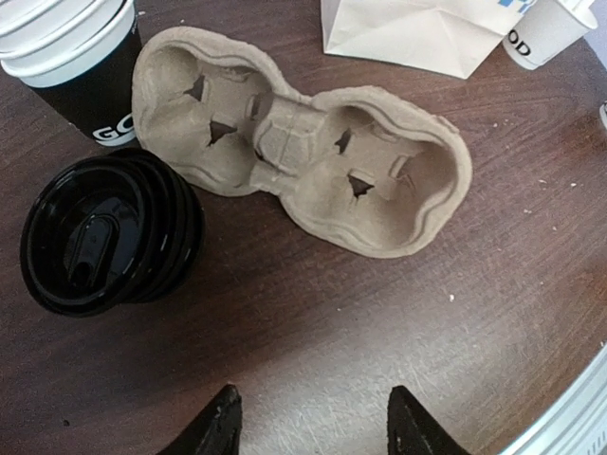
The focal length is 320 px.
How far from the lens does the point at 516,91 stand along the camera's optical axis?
0.291m

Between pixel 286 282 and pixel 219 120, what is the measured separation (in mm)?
127

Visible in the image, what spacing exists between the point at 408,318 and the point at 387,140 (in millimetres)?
124

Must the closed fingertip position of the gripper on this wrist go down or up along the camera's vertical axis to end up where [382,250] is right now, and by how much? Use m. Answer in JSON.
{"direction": "up", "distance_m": 0.044}

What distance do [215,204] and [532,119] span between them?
1.123ft

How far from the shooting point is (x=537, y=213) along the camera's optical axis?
0.257 m

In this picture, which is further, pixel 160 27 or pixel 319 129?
pixel 160 27

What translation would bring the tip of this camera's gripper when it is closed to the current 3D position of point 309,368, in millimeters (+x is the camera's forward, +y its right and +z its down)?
(107, -3, 34)

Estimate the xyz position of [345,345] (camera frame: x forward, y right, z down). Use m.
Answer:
(0.207, 0.023, 0.073)

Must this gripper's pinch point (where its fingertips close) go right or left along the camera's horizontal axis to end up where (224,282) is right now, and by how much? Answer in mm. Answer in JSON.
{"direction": "left", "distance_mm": 59}

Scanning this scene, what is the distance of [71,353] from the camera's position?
0.175 metres

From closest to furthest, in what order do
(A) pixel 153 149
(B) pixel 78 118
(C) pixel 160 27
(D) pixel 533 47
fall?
(B) pixel 78 118, (A) pixel 153 149, (C) pixel 160 27, (D) pixel 533 47

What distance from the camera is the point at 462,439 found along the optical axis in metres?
0.202

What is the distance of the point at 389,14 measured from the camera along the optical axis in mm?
207

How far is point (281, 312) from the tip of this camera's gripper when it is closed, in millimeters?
115

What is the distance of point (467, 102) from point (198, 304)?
0.297 metres

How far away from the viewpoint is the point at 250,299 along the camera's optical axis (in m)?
0.205

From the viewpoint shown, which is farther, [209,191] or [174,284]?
[209,191]

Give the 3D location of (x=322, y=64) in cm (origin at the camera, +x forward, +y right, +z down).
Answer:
(25.4, 1.0, -15.2)

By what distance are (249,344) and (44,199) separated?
0.158 metres

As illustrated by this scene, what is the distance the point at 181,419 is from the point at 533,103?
0.463 metres

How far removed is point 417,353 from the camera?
21.2 centimetres

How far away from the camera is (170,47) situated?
150 mm

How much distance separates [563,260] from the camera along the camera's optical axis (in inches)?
9.91

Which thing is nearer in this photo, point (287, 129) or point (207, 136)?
point (287, 129)

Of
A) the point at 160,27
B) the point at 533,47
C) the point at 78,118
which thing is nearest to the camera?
the point at 78,118

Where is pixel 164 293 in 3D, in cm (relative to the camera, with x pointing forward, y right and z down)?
(17.3, -8.7, 3.3)
